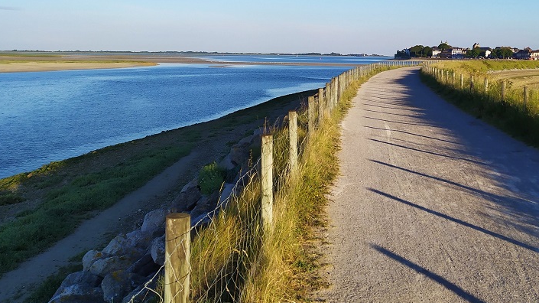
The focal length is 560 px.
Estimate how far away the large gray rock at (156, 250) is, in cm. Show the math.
Endpoints: (160, 235), (160, 266)
True size ≈ 37.8 cm
Size in pixels = 266 - 235 = 31 px
Depth = focal length · true size / size in pixels = 560 · 37.8 / 31 = 682.8 cm
